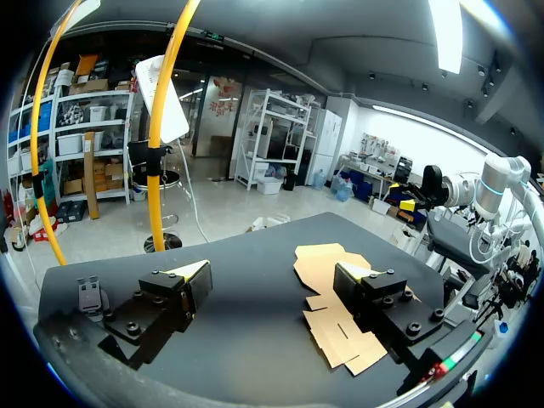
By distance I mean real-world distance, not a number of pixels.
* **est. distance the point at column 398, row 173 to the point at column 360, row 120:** 6.7 feet.
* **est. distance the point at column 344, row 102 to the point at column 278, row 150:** 9.0 feet.
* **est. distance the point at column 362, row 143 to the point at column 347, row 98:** 4.5 feet.
